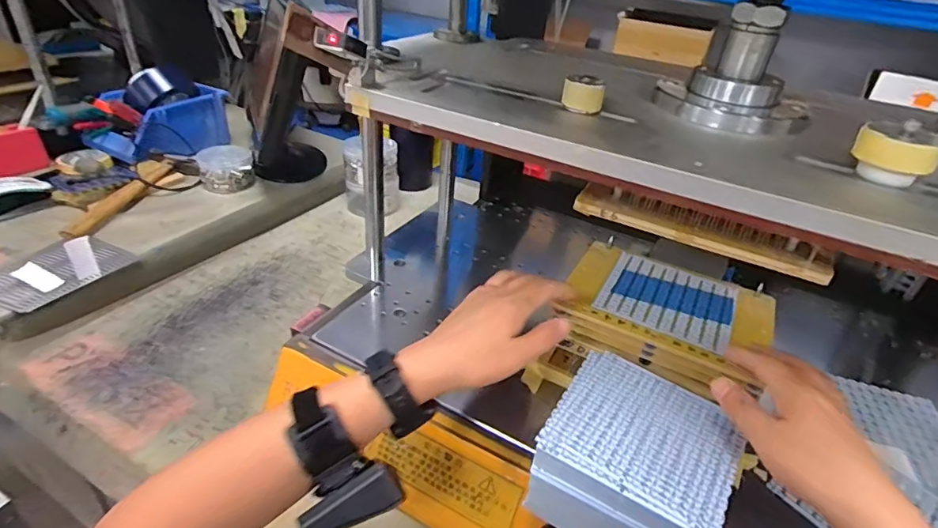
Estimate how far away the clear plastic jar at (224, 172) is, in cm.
101.7
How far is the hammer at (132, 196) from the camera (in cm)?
90.2
